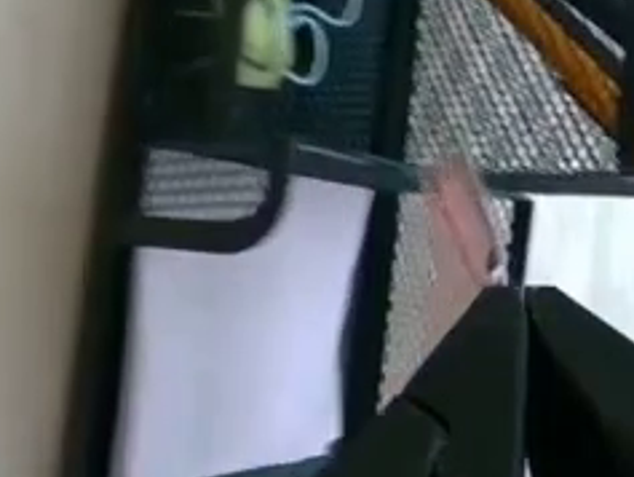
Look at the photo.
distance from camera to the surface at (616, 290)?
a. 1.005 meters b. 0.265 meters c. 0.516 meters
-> c
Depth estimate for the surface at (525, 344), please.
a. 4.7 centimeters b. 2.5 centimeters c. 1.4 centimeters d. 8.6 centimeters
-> d
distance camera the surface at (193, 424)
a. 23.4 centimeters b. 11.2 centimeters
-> a
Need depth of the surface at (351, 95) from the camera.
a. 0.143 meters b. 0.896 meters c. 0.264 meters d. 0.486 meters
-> c
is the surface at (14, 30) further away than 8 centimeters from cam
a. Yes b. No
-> a
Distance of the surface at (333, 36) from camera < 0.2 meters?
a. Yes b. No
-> b
